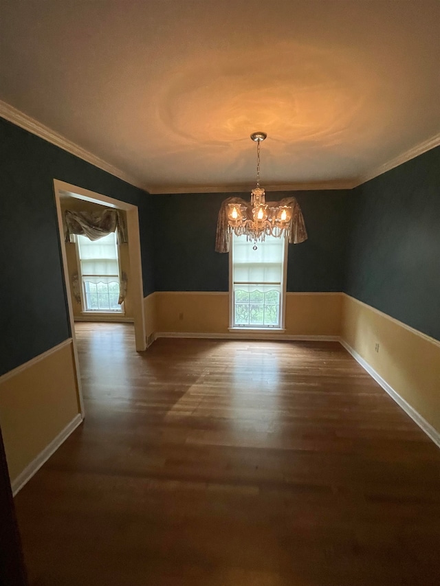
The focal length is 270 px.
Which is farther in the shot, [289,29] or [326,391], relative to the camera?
[326,391]

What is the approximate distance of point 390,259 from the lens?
3049 millimetres

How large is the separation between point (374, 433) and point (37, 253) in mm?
3222

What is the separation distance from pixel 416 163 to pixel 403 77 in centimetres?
145

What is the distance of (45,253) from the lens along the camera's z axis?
7.02 ft

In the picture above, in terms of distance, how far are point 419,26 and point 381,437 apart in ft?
9.07

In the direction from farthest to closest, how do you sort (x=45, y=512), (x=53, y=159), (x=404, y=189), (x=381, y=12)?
(x=404, y=189) → (x=53, y=159) → (x=45, y=512) → (x=381, y=12)

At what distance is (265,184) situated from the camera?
13.9 feet

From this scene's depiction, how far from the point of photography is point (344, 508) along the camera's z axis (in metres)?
1.75

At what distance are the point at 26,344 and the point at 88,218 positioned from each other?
13.5 feet

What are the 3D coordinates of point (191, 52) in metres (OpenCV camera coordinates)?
(-0.13, -1.14, 1.26)

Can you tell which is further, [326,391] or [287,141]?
[326,391]

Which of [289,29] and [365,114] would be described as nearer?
[289,29]

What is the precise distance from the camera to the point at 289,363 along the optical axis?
12.6 ft

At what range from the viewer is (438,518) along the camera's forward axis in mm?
1678

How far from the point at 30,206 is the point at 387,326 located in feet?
12.0

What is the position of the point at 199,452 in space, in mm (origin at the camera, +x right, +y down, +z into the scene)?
(-173, 1315, 2207)

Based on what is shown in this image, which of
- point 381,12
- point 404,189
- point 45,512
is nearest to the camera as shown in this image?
point 381,12

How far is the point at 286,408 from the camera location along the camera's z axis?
2.78m

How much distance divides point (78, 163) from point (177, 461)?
276 cm

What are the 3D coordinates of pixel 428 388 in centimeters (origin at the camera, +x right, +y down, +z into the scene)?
(190, 87, 243)

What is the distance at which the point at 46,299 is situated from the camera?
214cm

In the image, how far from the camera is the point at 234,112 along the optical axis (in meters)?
1.86
